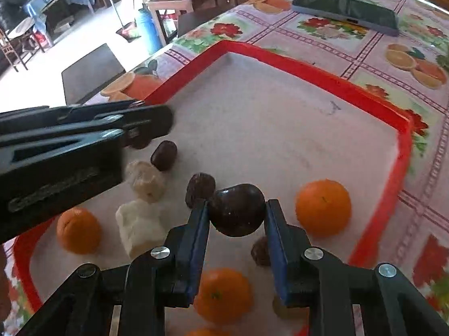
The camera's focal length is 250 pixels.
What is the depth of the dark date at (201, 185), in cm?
17.6
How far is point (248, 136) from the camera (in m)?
0.20
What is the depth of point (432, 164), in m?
0.16
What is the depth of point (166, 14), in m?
1.57
